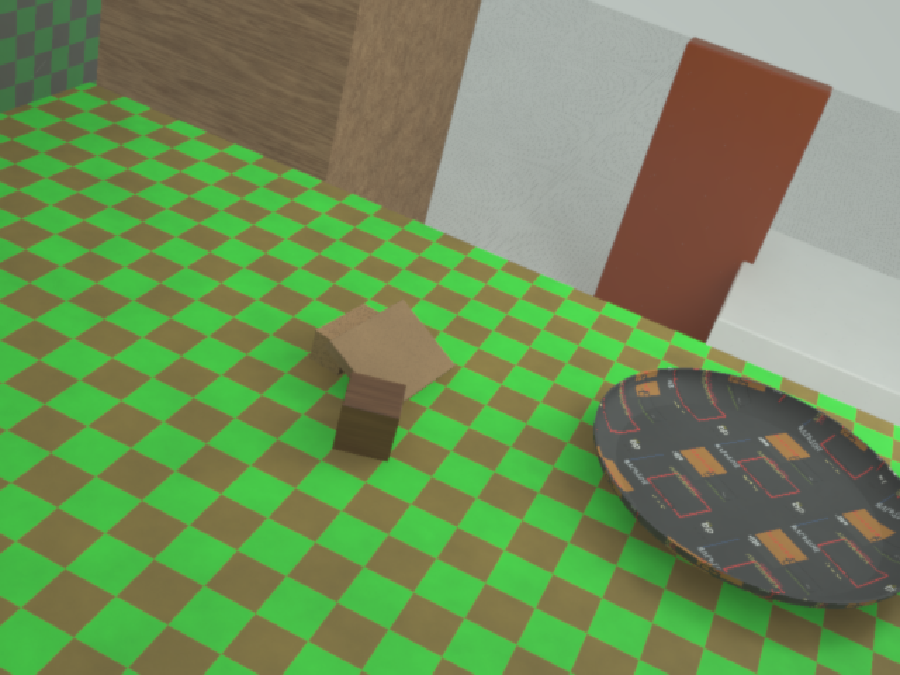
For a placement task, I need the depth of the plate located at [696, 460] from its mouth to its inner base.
Around 0.021 m

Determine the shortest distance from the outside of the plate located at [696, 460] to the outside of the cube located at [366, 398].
Around 0.154 m

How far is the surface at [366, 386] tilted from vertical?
Around 90 degrees

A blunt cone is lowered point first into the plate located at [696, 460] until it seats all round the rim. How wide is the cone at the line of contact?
Around 0.268 m

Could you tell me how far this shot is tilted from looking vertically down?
Around 58 degrees

